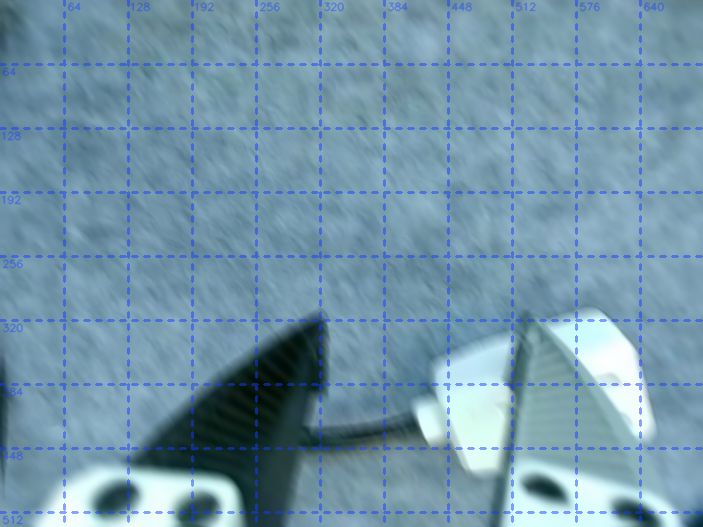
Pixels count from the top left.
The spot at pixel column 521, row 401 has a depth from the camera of 97 millimetres.
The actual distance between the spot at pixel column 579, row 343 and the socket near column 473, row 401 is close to 29 millimetres.
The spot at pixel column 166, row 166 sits 129 millimetres from the camera.
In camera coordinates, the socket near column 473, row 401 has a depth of 123 millimetres.
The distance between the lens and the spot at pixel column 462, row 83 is 119 millimetres.
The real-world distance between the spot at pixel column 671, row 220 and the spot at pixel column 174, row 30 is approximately 131 millimetres.
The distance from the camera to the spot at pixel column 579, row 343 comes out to 120 millimetres.
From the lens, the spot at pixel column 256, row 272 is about 136 millimetres away.
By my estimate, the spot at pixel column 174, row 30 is 120 millimetres from the camera.
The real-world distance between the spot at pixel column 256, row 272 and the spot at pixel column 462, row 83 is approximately 71 millimetres.
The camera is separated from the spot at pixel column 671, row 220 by 124 millimetres.
